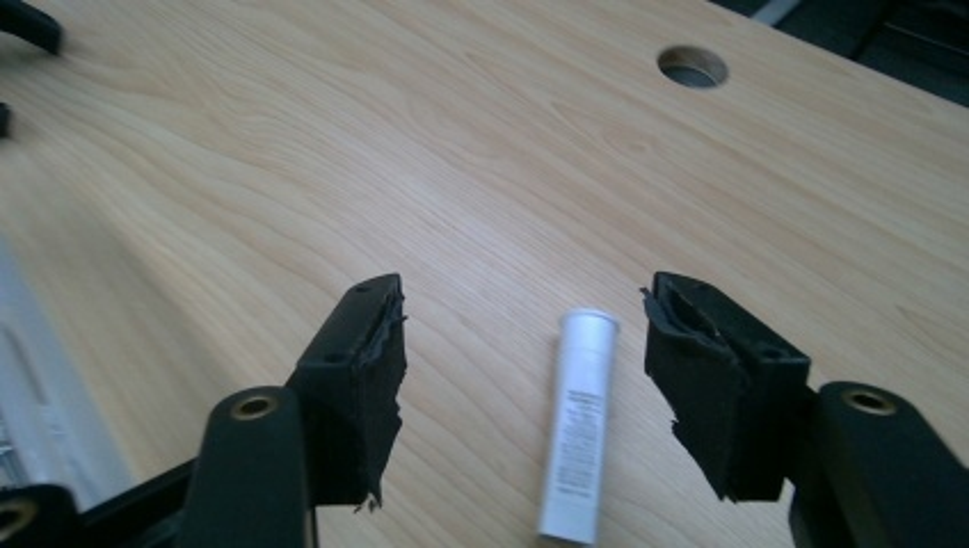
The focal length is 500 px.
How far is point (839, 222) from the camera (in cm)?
27.5
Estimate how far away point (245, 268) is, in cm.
24.7
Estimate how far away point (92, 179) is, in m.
0.27
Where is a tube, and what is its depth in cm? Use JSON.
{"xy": [581, 421], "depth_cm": 18.9}
